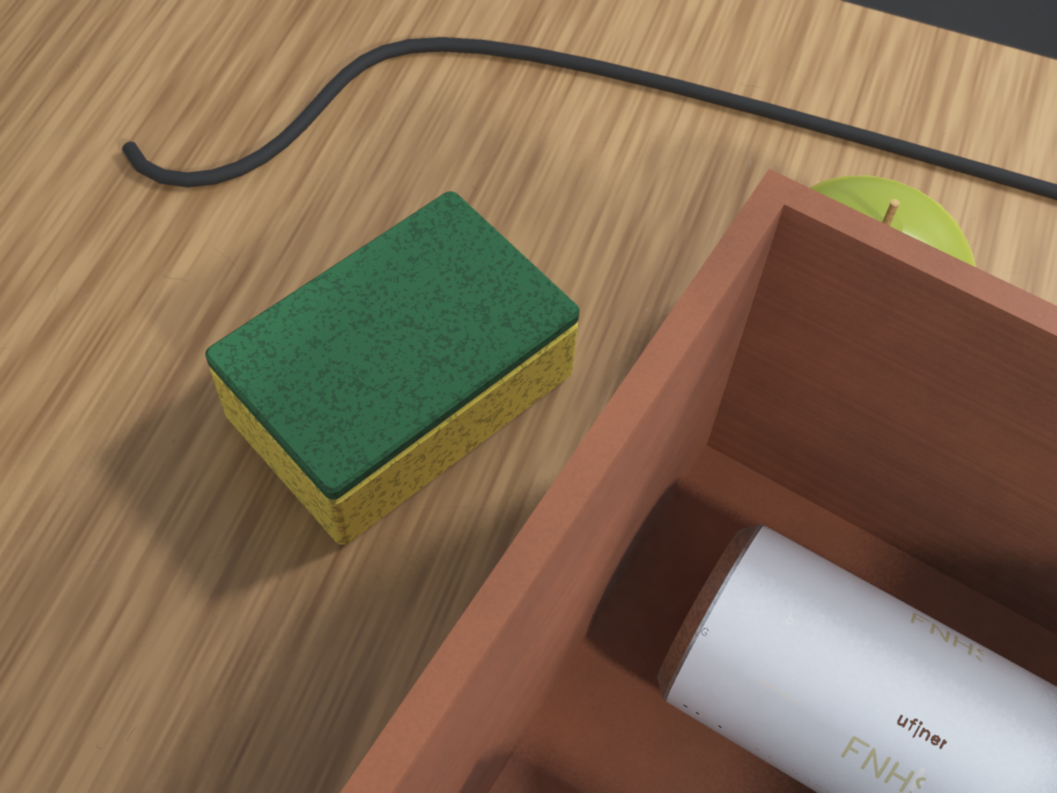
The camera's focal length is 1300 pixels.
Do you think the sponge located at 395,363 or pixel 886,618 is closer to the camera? Pixel 886,618.
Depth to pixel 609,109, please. About 472 mm.
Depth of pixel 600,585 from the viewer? About 340 mm.
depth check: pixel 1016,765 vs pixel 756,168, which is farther Pixel 756,168.
